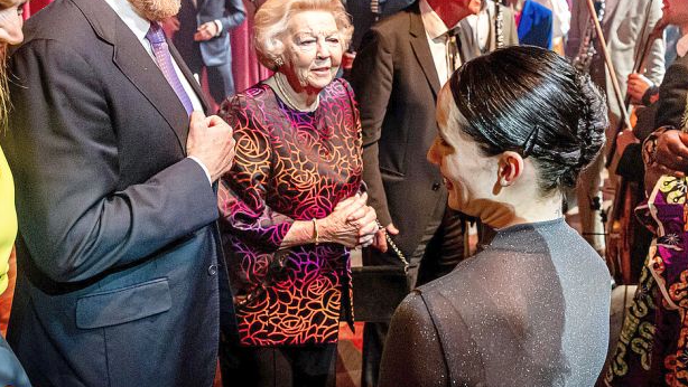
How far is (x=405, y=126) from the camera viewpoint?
2.73 m

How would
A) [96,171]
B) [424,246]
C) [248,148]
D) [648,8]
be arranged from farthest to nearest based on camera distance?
1. [648,8]
2. [424,246]
3. [248,148]
4. [96,171]

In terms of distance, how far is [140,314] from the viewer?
59.7 inches

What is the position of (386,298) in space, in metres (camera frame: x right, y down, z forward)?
(0.13, 0.32, 2.30)

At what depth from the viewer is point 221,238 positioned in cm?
189

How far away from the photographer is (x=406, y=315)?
103 cm

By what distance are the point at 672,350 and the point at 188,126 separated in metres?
1.55

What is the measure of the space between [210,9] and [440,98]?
515 cm

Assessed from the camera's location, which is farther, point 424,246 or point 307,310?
point 424,246

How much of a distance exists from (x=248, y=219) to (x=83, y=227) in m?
0.63

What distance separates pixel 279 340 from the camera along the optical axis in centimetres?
203

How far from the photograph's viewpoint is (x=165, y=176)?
147cm

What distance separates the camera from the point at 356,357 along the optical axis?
3457mm

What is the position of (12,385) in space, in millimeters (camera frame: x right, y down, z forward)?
(-582, 336, 1350)

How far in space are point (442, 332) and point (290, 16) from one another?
1.32m

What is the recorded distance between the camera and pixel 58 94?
4.43ft

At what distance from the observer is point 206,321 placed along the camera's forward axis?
169 centimetres

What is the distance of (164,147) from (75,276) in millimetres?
302

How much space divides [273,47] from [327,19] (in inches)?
7.0

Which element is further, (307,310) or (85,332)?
(307,310)

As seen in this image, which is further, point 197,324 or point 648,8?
point 648,8

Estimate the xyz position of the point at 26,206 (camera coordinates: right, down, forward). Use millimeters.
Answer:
(-582, 23, 1387)

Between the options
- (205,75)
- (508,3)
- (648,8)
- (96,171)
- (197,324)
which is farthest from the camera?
(205,75)
